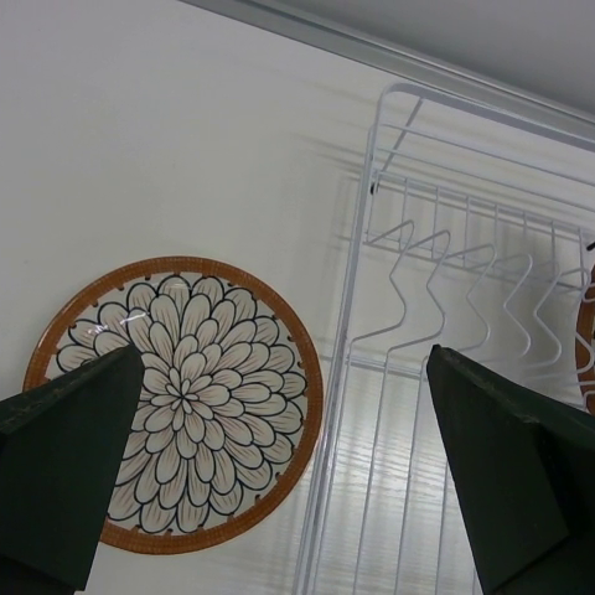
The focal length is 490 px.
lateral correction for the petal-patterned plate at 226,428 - left
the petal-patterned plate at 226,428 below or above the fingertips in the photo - below
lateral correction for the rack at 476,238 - right
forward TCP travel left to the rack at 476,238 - 26 centimeters
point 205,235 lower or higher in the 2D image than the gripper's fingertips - higher
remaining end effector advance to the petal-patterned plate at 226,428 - 8 centimeters
